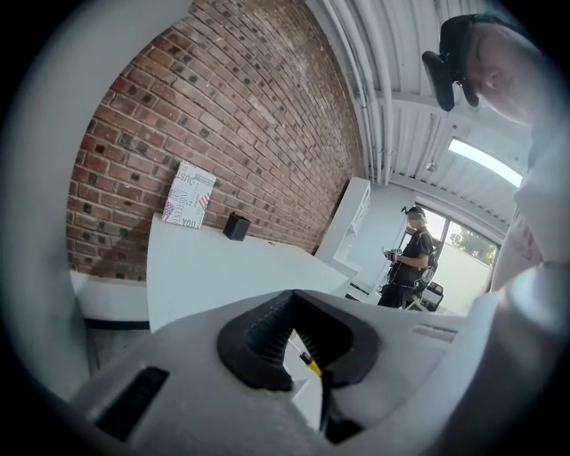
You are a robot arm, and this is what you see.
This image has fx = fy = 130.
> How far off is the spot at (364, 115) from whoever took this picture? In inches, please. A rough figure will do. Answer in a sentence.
Measured from the camera, the spot at (364, 115) is 47 in away.
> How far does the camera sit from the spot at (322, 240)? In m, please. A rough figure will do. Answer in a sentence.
The spot at (322, 240) appears at a camera distance of 1.92 m.
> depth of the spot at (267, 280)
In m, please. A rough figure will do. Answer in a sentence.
Looking through the camera, the spot at (267, 280) is about 0.46 m away.
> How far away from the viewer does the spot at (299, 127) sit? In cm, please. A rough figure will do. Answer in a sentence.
Measured from the camera, the spot at (299, 127) is 82 cm away.
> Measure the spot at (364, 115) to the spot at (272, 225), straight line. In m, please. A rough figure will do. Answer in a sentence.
The 3D distance between the spot at (364, 115) and the spot at (272, 225) comes to 1.68 m.
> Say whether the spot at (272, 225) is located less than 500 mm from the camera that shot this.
no
